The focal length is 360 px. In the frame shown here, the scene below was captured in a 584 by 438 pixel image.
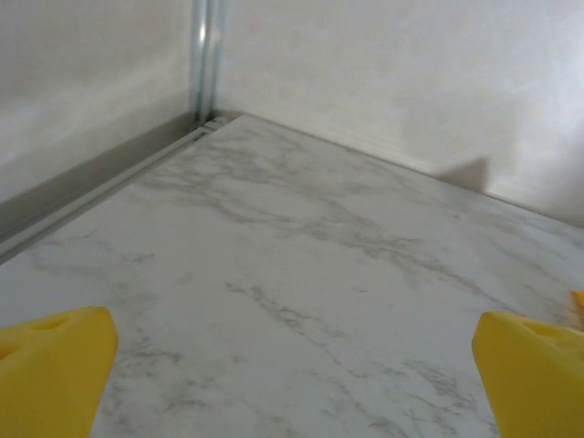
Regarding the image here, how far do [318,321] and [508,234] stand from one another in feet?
0.975

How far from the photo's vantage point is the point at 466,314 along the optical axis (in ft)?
0.984

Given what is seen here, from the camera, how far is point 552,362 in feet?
0.220

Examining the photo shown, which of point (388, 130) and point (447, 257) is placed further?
point (388, 130)

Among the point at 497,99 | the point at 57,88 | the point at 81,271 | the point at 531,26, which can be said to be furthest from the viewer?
the point at 497,99

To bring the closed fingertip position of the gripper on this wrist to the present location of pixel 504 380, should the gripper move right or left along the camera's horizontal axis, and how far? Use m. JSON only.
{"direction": "right", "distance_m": 0.048}

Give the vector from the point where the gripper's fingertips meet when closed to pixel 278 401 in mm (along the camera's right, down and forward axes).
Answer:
(-8, 78, 114)

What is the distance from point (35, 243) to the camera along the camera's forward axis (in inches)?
10.66

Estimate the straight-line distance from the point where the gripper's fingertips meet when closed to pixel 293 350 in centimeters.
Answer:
15.5

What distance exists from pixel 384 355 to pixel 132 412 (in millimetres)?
162

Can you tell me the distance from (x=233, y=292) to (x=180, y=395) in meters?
0.084

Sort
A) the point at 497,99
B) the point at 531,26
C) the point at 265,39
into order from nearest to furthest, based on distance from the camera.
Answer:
1. the point at 531,26
2. the point at 497,99
3. the point at 265,39

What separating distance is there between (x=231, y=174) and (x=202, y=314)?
0.196m

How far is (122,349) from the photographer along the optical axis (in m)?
0.215

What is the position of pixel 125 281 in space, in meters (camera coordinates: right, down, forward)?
(-0.119, 0.046, 0.256)

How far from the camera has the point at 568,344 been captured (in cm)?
7.2

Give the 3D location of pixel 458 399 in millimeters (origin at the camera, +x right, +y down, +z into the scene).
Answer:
(111, 120, 234)

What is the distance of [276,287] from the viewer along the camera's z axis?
0.281m

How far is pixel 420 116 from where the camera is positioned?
1.583ft

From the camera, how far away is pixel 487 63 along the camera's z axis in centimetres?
42.6

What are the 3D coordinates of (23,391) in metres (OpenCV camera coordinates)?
(-0.049, 0.032, 0.064)

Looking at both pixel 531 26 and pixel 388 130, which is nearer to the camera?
pixel 531 26

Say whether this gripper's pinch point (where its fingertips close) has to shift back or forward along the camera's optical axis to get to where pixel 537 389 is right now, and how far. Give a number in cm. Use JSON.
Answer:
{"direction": "back", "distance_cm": 2.5}

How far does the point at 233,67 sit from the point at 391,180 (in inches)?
11.29

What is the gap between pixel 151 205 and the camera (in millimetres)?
332

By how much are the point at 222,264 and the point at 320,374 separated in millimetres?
115

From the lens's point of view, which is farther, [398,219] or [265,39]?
[265,39]
